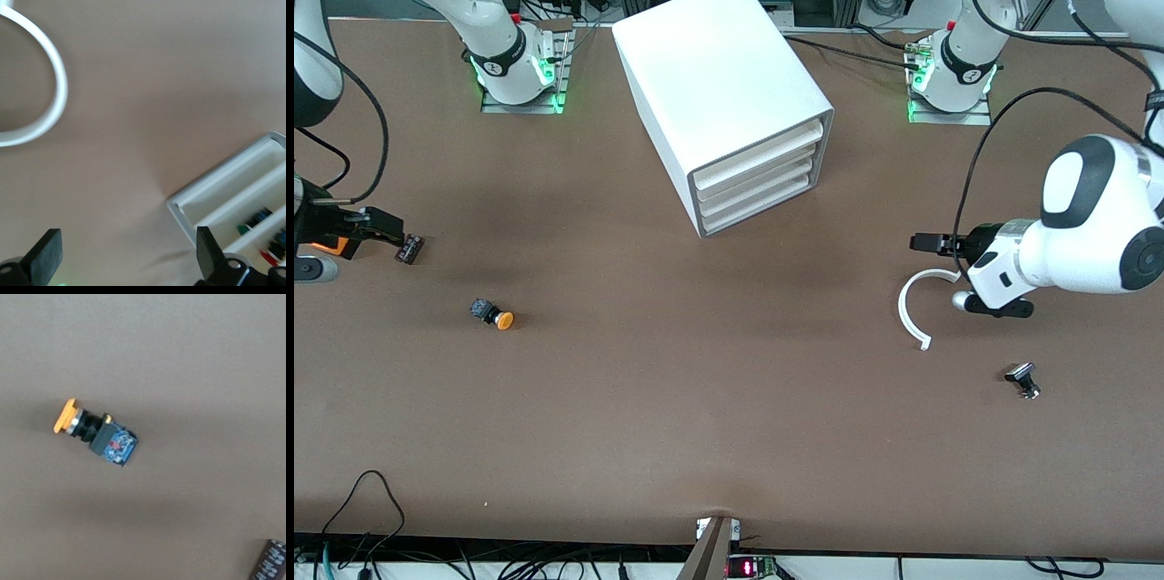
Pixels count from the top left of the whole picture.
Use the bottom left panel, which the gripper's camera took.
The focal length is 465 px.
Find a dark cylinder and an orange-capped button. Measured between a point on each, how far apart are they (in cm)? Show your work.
Dark cylinder: pixel (269, 567), depth: about 50.8 cm
Orange-capped button: pixel (97, 433), depth: about 45.9 cm
Difference in the image plane: about 23.4 cm
Depth difference = 50.8 - 45.9 = 4.9 cm
Distance = sqrt(difference in the image plane^2 + depth difference^2) = sqrt(23.4^2 + 4.9^2) = 23.9 cm
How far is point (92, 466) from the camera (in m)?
0.494
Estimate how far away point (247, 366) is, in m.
0.471
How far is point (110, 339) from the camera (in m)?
0.460
